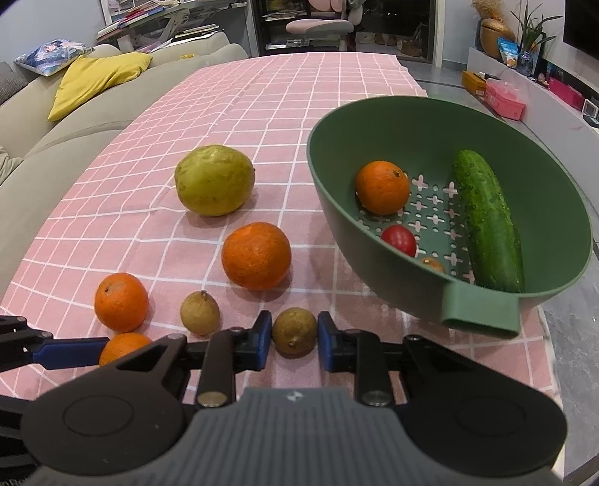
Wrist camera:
The orange at (257, 252) — how wide is it in reality, in inches?

Somewhere near 1.7 in.

Depth of the orange at (257, 252) from the viewer, in inches?

Around 6.4 in.

If you measured from the camera, would the yellow cushion or the green bowl be closer?

Closer: the green bowl

